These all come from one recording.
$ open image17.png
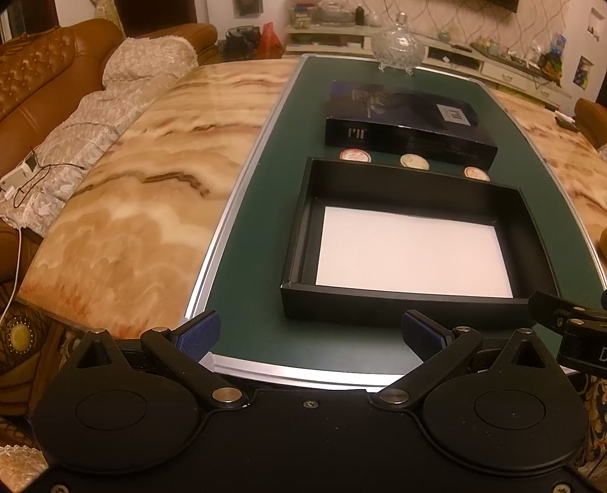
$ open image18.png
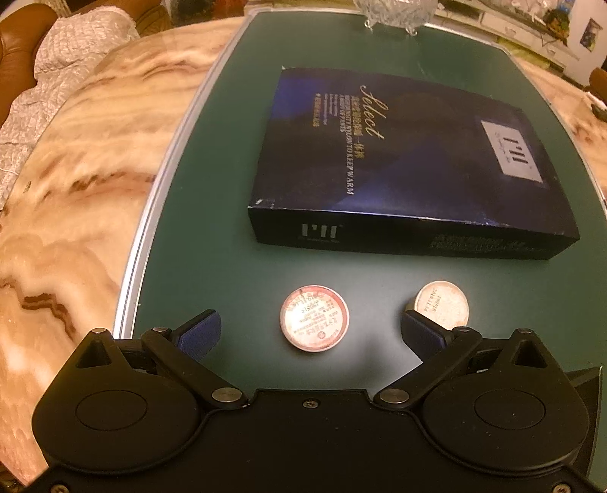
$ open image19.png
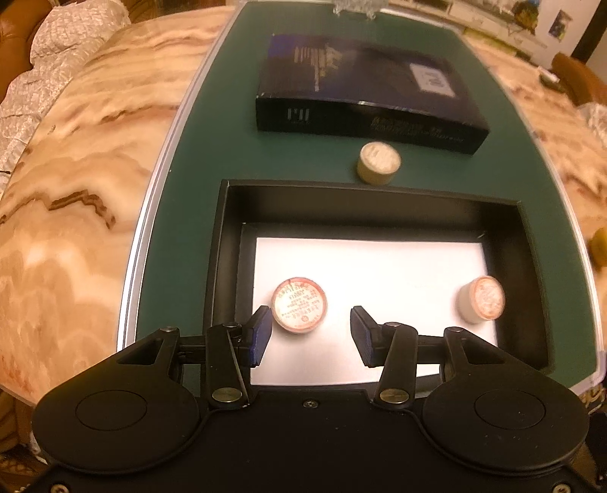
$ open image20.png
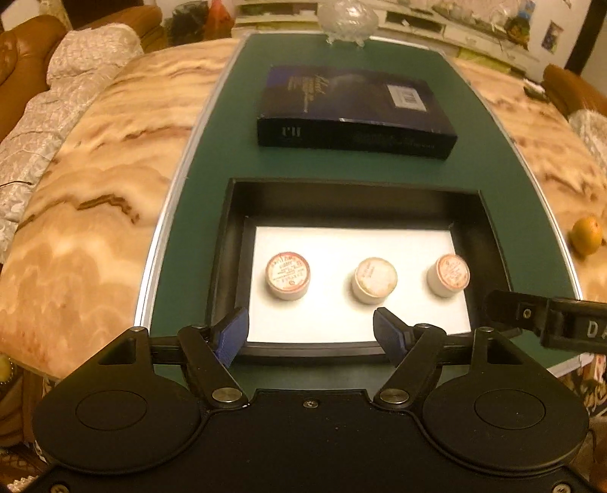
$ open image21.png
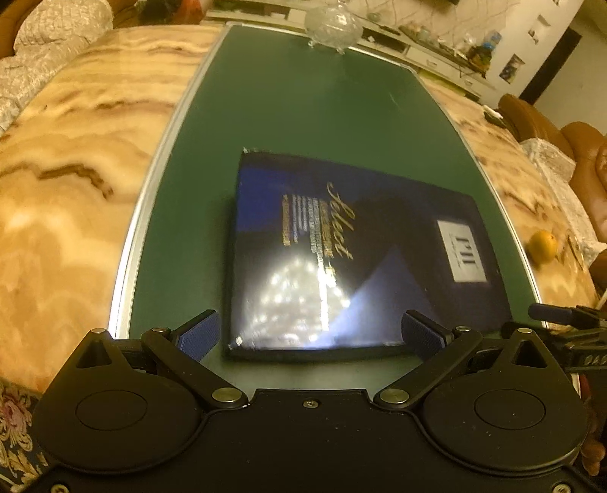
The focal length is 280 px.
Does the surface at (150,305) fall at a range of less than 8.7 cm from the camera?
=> no
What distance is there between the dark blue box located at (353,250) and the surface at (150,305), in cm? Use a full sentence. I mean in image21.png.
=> The actual distance between the dark blue box located at (353,250) and the surface at (150,305) is close to 16.7 cm.
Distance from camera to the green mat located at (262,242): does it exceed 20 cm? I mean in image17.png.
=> yes
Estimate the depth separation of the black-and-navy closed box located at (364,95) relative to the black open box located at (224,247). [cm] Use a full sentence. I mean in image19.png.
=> Relative to the camera, the black-and-navy closed box located at (364,95) is deeper than the black open box located at (224,247) by 7.8 cm.
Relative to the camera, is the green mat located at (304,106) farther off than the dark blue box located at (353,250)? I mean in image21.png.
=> yes
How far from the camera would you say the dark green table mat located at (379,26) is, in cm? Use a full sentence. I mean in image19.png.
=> From the lens, the dark green table mat located at (379,26) is about 45.5 cm away.
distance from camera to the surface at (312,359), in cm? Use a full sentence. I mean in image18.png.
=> Measured from the camera, the surface at (312,359) is 17.1 cm away.
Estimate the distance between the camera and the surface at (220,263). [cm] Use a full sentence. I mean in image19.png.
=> The estimated depth of the surface at (220,263) from the camera is 17.4 cm.
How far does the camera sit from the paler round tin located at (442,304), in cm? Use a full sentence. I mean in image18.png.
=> The paler round tin located at (442,304) appears at a camera distance of 16.2 cm.
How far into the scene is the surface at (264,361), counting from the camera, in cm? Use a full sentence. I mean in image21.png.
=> Measured from the camera, the surface at (264,361) is 20.3 cm away.
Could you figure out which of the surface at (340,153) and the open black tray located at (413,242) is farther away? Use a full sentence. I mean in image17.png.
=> Of the surface at (340,153) and the open black tray located at (413,242), the more distant from the viewpoint is the surface at (340,153).
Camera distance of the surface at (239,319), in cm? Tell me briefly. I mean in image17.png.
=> The scene depth at the surface at (239,319) is 24.7 cm.
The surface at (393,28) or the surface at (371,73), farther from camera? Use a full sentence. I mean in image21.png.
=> Depth comparison of the surface at (393,28) and the surface at (371,73): the farther is the surface at (393,28).
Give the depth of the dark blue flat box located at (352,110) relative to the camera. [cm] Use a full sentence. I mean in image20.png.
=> The distance from the camera to the dark blue flat box located at (352,110) is 33.5 cm.
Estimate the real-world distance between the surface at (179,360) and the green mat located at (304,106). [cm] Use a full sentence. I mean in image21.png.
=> Between the surface at (179,360) and the green mat located at (304,106), the distance is 41.3 cm.
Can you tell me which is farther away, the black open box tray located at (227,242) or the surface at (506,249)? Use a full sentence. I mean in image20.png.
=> Of the black open box tray located at (227,242) and the surface at (506,249), the one with the larger depth is the surface at (506,249).
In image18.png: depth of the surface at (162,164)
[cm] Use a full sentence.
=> The range from the camera to the surface at (162,164) is 23.4 cm.
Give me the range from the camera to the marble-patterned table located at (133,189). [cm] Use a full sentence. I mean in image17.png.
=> The scene depth at the marble-patterned table located at (133,189) is 37.3 cm.
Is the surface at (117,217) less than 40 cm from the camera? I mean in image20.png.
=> yes
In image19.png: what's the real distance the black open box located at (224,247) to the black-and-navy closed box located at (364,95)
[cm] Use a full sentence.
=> Going straight from the black open box located at (224,247) to the black-and-navy closed box located at (364,95) covers 20.7 cm.
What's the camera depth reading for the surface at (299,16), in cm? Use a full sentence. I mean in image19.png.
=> The camera is separated from the surface at (299,16) by 44.3 cm.
